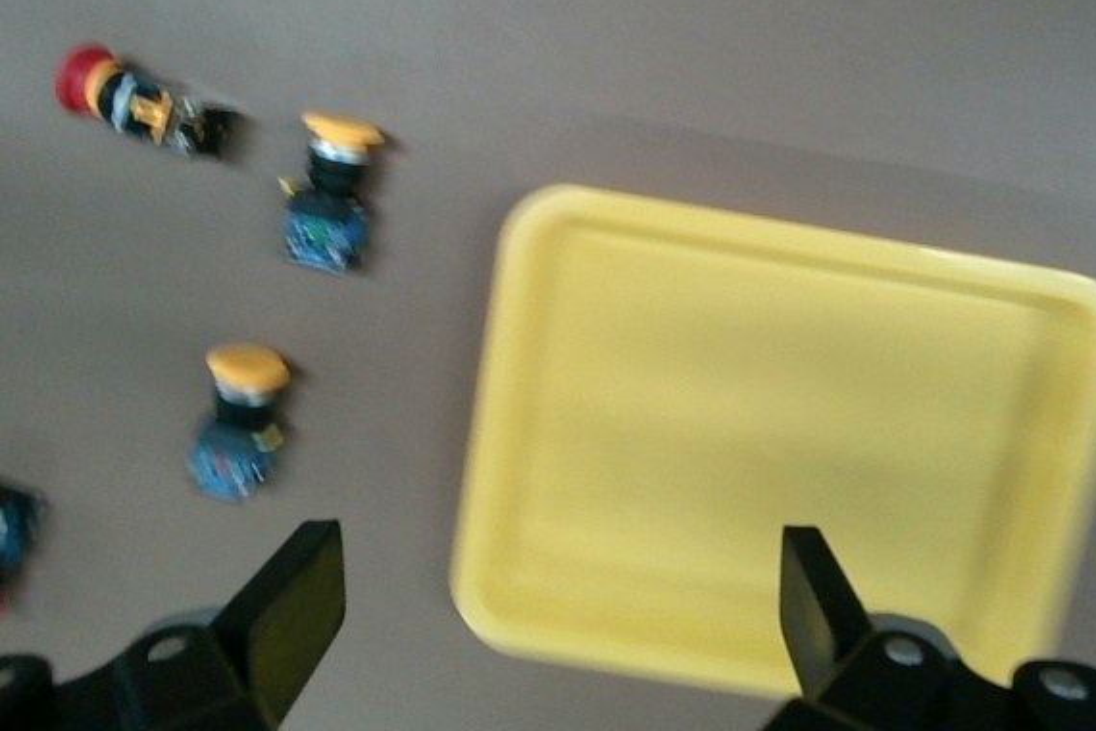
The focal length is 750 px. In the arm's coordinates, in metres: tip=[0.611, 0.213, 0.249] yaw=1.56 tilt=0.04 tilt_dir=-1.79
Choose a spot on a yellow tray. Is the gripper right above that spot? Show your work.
Yellow tray: pixel (706, 379)
Where the gripper would land: (613, 329)
Error right in the picture ≈ 0.052 m
Error up in the picture ≈ -0.030 m
Picture right, in the arm's axes = (cos(yaw), sin(yaw)) = (cos(1.56), sin(1.56)) = (0.011, 1.000)
Picture up, in the arm's axes = (-sin(yaw), cos(yaw)) = (-1.000, 0.011)
Move = error right × picture right + error up × picture up = 0.052 × (0.011, 1.000) + (-0.030) × (-1.000, 0.011) = (0.031, 0.052) m
Target = tip + move = (0.611, 0.213) + (0.031, 0.052) = (0.642, 0.265) m
Length of the move = √(0.031² + 0.052²) = 0.061 m
Lined up (within 0.02 m)? 0.061 ≥ 0.02, so no
